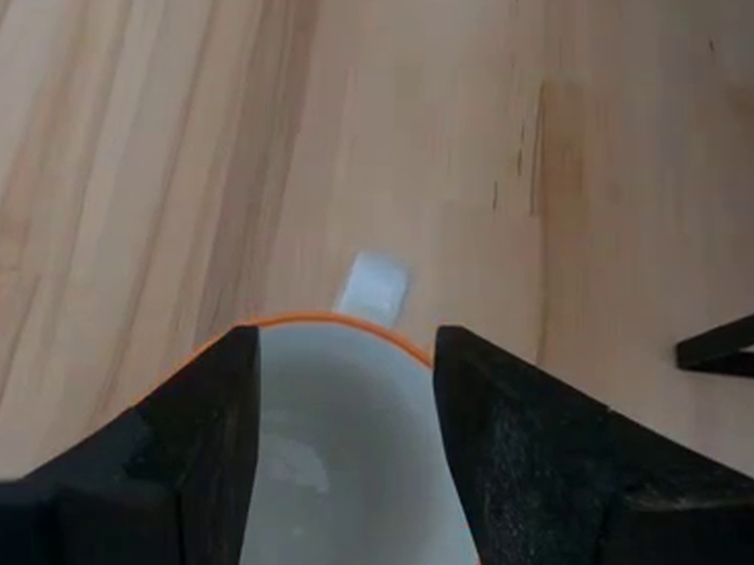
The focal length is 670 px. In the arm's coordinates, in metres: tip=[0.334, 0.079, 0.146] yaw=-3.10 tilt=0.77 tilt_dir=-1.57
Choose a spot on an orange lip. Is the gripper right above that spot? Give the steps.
Orange lip: at (290, 319)
Going straight down, the gripper lands at: (330, 425)
Offset right in the picture ~ -0.010 m
Offset up in the picture ~ 0.023 m
Picture right, in the arm's axes = (cos(yaw), sin(yaw)) = (cos(-3.10), sin(-3.10)) = (-0.999, -0.042)
Picture up, in the arm's axes = (-sin(yaw), cos(yaw)) = (0.042, -0.999)
Move = offset right * picture right + offset up * picture up = -0.010 * (-0.999, -0.042) + 0.023 * (0.042, -0.999) = (0.011, -0.023) m
New position = tip + move = (0.334, 0.079) + (0.011, -0.023) = (0.345, 0.056) m
Distance to move = sqrt(0.011**2 + (-0.023)**2) = 0.025 m
Lined up (within 0.02 m)? 0.025 >= 0.02, so no
